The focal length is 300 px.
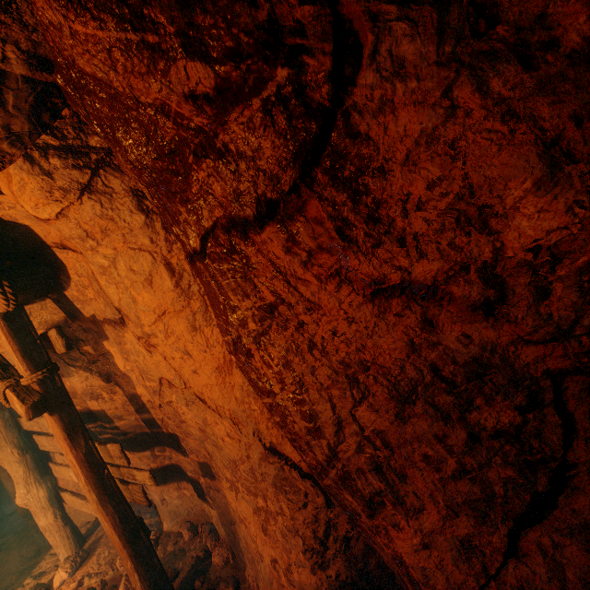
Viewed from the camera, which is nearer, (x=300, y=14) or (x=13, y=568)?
(x=300, y=14)

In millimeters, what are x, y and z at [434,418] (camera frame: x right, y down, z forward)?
(676, 596, 1428)

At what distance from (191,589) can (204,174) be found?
4.52 metres

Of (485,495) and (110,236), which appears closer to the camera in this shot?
(485,495)

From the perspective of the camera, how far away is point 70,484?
543cm

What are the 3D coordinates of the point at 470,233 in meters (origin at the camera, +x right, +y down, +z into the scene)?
(0.65, -0.23, 1.10)

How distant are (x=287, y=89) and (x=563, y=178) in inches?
38.5

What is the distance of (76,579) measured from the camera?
415 centimetres

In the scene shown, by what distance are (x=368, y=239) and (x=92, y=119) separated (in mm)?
1650

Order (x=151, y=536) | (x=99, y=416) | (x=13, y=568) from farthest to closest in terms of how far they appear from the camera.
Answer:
(x=13, y=568), (x=151, y=536), (x=99, y=416)

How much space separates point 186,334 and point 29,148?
1.45 metres

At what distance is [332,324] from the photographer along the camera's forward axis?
59.4 inches

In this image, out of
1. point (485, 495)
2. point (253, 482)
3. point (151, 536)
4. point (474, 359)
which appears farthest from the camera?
point (151, 536)

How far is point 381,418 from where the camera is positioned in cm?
153

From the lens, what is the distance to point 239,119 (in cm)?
125

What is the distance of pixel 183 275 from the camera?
6.64ft

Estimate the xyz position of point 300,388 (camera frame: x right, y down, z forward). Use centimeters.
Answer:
(3, 53, 169)

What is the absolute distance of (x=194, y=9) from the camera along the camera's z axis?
1.09 m

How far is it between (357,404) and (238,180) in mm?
1279

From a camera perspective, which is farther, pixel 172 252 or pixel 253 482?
pixel 253 482

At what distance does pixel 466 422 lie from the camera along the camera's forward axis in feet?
4.52

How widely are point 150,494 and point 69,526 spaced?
114 centimetres

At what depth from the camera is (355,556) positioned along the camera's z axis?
83.4 inches
